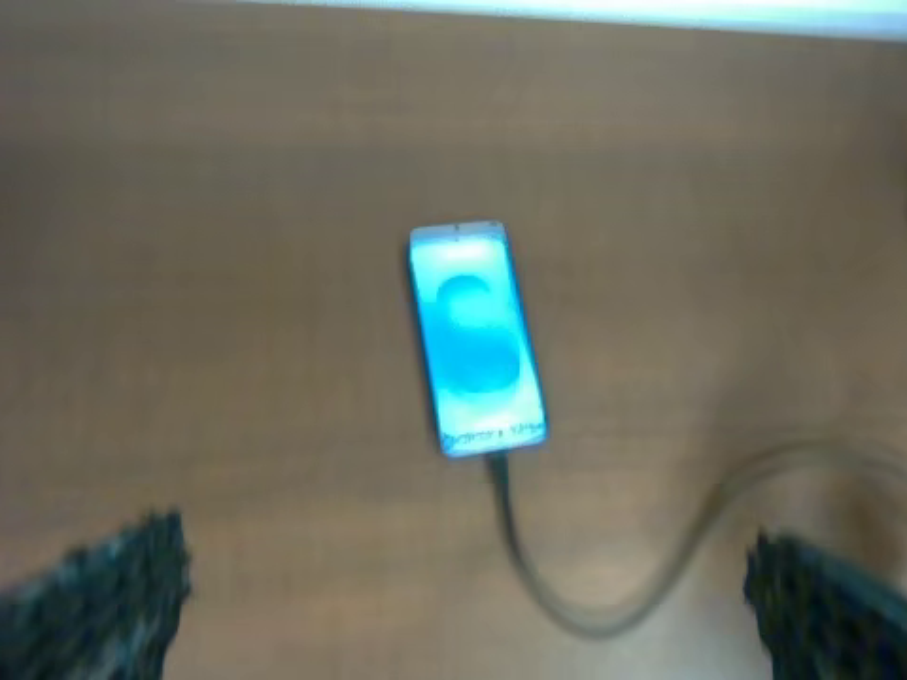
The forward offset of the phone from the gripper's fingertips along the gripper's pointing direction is 0.290 m.
